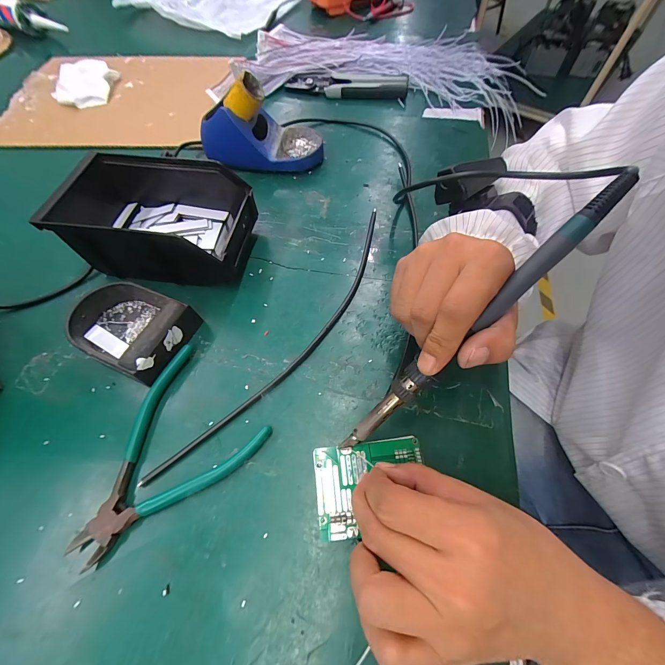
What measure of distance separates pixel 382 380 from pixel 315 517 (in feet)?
0.39

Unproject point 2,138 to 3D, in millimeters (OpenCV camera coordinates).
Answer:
(-479, -283, 453)

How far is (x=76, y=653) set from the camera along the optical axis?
19.6 centimetres

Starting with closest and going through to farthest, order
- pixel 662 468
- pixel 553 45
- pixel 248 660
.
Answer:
pixel 248 660 → pixel 662 468 → pixel 553 45

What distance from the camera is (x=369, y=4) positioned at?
63.7 cm

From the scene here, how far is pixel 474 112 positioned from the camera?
0.47 meters

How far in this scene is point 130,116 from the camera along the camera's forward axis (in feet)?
1.57

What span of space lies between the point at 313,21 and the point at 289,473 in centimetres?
81.3

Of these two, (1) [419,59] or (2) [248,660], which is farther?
(1) [419,59]

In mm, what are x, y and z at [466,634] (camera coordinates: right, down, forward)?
(62, 141, 146)

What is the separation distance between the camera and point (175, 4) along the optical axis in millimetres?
610

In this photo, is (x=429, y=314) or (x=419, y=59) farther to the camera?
(x=419, y=59)

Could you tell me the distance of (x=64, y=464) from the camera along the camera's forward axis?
250 millimetres

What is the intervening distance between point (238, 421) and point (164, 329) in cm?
10.1

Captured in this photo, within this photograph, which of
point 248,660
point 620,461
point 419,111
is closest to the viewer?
point 248,660

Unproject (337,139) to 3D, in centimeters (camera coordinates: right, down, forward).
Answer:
(0.7, -27.6, 44.5)

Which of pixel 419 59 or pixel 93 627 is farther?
pixel 419 59

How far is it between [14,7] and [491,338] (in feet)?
3.19

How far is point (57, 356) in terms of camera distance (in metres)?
0.30

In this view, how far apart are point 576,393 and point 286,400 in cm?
29.7

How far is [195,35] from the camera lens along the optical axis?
0.61m

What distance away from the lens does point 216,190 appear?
0.35 metres

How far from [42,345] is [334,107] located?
0.49 meters
